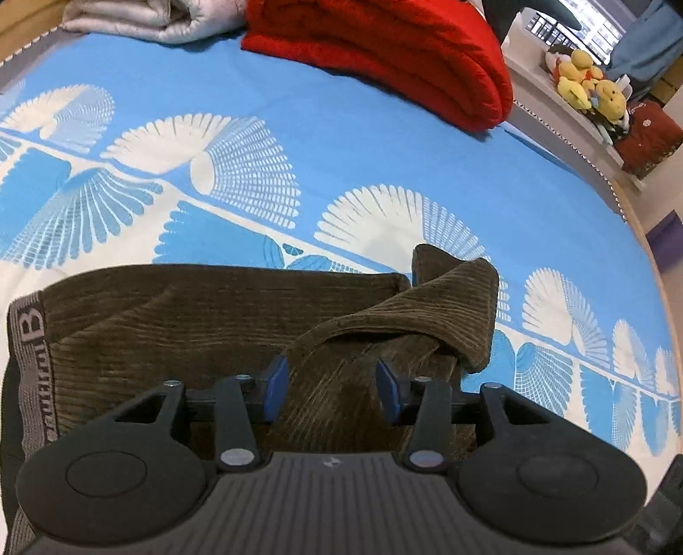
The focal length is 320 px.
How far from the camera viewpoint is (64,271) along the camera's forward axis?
228 mm

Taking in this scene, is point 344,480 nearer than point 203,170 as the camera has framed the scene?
Yes

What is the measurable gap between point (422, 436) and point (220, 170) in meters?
0.36

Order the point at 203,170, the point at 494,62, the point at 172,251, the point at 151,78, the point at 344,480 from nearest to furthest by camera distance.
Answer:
1. the point at 344,480
2. the point at 172,251
3. the point at 203,170
4. the point at 151,78
5. the point at 494,62

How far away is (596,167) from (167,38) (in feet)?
4.88

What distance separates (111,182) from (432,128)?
1.792 feet

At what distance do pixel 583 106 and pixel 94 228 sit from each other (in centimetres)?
141.4

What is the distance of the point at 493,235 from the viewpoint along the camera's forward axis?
45.6 cm

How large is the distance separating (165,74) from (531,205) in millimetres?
727

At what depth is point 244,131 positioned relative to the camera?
1.281ft

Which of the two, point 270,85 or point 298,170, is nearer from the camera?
point 298,170

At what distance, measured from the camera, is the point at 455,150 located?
54.7cm

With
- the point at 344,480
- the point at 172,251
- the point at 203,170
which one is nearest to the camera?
the point at 344,480

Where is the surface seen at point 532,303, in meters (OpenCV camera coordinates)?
(0.282, 0.036, 0.414)

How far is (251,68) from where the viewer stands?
0.48 meters

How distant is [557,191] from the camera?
0.65 meters

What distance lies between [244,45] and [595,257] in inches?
35.10

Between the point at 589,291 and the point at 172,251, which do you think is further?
the point at 589,291

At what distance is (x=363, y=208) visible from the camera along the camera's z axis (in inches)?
15.28

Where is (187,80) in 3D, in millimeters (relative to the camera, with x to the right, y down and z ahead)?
(-253, -332, 418)

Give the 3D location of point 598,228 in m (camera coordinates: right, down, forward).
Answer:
(0.697, -0.140, 0.660)

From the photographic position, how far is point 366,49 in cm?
50.3

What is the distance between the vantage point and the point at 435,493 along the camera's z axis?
48 mm
